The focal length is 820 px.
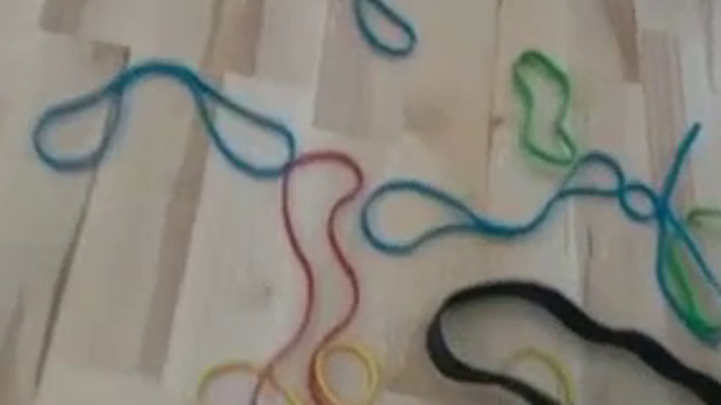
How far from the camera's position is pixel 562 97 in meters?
0.441

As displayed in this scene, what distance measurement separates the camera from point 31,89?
35.6 cm

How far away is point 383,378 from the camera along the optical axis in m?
0.330

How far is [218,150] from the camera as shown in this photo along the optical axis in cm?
36.6

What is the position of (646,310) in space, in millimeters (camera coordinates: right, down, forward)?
(133, 51, 385)

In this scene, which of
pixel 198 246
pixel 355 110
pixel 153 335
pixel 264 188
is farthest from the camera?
pixel 355 110

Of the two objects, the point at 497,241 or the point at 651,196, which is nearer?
the point at 497,241

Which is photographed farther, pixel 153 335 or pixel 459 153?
pixel 459 153

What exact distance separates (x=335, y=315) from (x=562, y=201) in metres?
0.135

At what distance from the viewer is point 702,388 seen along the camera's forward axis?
366 millimetres

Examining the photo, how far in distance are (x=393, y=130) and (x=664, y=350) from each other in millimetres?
160

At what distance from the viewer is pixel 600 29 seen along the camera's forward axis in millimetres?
475

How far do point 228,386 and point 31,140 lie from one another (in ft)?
0.439

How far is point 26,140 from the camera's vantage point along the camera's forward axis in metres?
0.342

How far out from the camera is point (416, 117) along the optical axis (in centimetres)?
40.6

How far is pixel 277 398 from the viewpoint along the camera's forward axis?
1.028ft

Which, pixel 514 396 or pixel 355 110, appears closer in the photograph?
pixel 514 396

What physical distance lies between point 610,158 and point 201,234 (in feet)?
0.705

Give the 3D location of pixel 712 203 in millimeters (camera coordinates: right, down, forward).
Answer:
(180, 2, 431)

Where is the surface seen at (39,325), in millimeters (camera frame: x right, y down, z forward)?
(-122, 46, 302)

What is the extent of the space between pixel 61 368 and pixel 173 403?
43 mm

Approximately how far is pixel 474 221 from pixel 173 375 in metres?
0.157

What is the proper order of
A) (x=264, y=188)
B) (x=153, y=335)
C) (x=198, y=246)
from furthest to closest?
(x=264, y=188)
(x=198, y=246)
(x=153, y=335)
